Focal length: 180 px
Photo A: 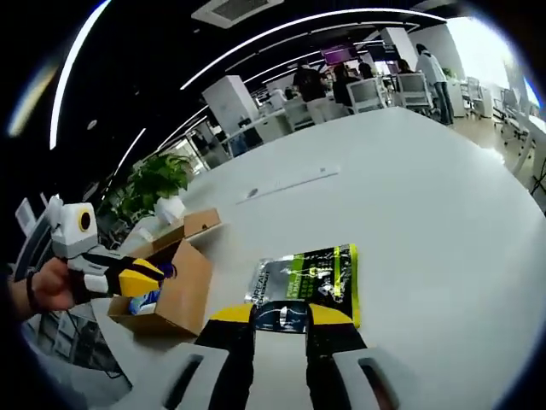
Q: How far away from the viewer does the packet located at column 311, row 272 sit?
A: 236 mm
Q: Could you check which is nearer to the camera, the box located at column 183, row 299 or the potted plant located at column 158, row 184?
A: The box
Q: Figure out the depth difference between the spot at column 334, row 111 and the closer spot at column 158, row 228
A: 1522 mm
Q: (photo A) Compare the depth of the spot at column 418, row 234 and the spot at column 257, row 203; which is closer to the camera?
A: The spot at column 418, row 234
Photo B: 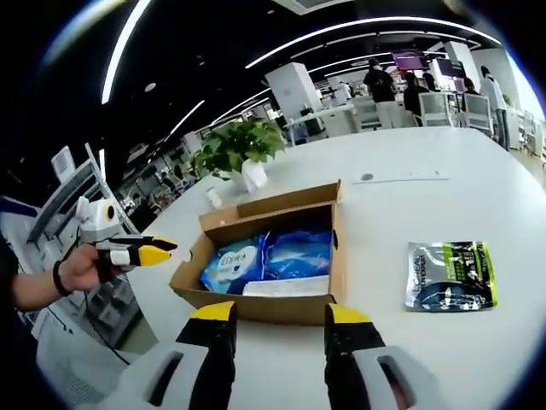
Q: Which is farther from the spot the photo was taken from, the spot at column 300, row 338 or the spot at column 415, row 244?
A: The spot at column 415, row 244
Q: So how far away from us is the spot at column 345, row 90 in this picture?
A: 4093 mm
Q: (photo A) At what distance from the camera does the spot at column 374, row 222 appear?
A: 250 mm
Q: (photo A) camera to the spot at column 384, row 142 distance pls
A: 423 mm
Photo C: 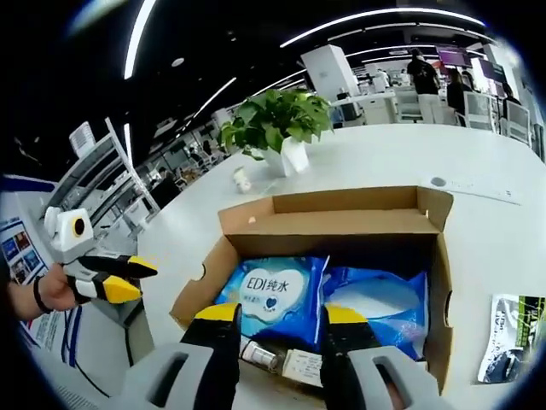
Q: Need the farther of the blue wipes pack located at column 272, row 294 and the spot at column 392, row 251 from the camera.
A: The blue wipes pack located at column 272, row 294
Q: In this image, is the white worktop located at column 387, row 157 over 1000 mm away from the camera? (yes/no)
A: No
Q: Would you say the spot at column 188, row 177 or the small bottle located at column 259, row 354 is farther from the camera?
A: The spot at column 188, row 177
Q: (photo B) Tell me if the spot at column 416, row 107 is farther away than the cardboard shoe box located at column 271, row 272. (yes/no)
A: Yes
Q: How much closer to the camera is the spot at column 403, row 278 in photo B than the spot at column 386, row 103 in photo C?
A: 1821 mm
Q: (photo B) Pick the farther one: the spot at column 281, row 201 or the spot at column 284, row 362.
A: The spot at column 281, row 201
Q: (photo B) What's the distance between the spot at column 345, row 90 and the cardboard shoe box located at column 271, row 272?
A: 5820 mm
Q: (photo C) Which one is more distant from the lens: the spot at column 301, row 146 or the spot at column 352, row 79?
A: The spot at column 352, row 79
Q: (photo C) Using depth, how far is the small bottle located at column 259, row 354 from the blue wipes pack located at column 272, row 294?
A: 78 mm
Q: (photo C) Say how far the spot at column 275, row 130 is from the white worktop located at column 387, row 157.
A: 333 mm
